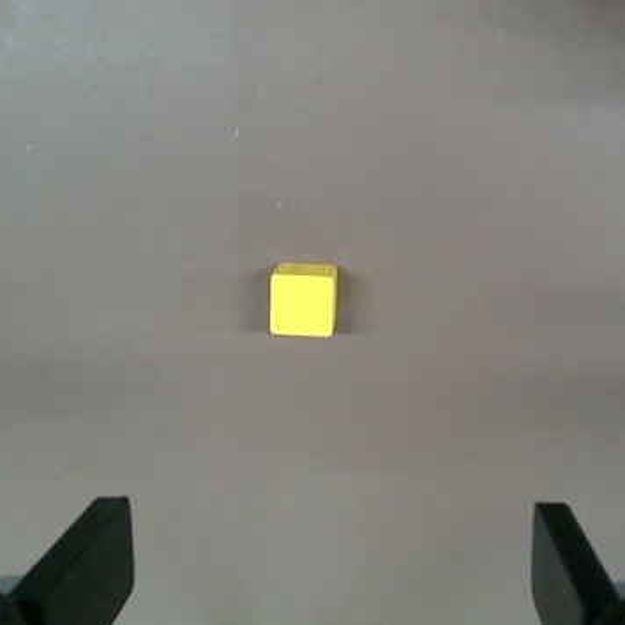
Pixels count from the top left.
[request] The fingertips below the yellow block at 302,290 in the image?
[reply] yes
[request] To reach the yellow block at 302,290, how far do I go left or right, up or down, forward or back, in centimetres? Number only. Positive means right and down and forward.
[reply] -4.9, -0.1, +37.5
